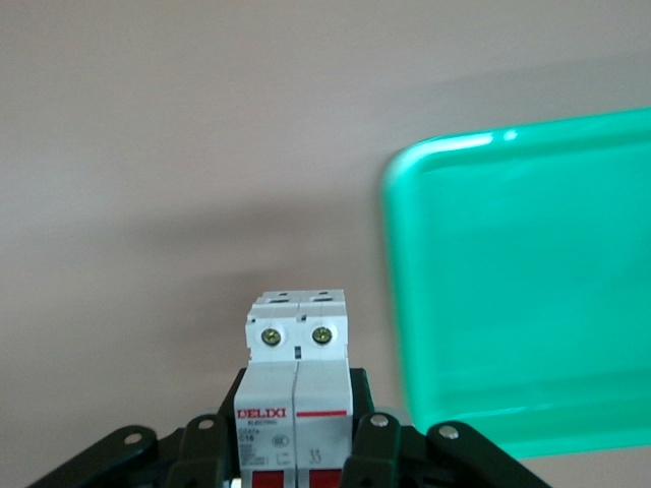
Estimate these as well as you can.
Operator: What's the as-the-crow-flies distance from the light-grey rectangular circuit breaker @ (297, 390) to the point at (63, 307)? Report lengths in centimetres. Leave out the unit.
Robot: 29.7
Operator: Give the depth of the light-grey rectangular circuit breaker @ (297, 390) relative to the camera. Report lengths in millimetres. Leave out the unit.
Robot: 122
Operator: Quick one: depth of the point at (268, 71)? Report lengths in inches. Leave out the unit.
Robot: 11.7
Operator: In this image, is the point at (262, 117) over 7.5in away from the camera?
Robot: Yes.
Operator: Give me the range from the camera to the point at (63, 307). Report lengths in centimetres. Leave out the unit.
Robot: 32.9
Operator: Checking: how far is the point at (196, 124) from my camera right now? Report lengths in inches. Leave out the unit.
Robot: 12.0
